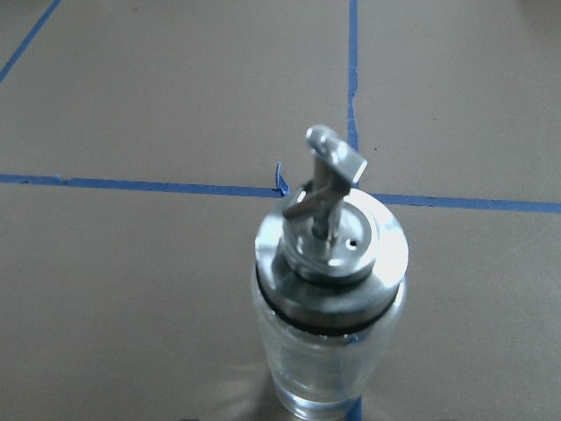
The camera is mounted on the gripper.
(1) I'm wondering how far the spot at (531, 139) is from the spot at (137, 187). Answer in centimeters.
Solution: 37
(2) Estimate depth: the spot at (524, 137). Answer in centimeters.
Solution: 39
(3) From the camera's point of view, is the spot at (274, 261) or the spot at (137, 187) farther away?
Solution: spot at (137, 187)
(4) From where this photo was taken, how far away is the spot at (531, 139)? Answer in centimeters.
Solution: 38
